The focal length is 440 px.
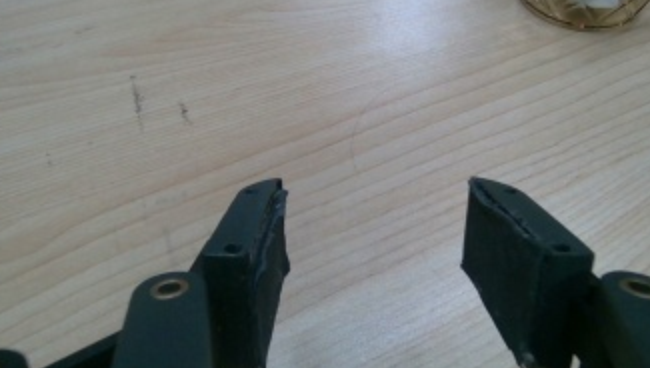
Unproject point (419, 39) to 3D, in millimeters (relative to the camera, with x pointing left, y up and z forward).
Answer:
(-52, 80, 240)

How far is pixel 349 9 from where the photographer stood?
0.847 ft

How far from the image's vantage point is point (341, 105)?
212 mm

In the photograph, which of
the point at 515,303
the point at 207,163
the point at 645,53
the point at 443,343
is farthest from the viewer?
the point at 645,53

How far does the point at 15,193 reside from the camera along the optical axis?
0.619ft

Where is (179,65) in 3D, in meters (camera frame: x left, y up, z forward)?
(0.078, 0.064, 0.234)

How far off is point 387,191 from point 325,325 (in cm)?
6.2

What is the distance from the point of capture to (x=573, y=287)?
7.1 cm

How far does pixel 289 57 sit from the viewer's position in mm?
234

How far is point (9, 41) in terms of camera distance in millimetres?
251

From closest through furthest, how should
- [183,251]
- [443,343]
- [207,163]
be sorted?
[443,343] < [183,251] < [207,163]

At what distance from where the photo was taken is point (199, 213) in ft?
0.59

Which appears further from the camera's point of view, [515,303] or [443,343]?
[443,343]

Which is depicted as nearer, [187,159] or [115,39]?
[187,159]

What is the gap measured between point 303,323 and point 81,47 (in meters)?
0.20

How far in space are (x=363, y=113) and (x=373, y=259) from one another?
0.08m

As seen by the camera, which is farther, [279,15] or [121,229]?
[279,15]

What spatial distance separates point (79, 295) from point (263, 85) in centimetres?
12.5

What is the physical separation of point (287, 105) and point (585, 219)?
0.14 m

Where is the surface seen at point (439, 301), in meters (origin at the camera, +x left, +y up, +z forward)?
(-0.041, -0.042, 0.154)

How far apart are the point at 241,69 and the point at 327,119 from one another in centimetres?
5.9

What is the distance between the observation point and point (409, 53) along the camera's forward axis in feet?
0.77

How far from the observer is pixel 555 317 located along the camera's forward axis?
73 millimetres
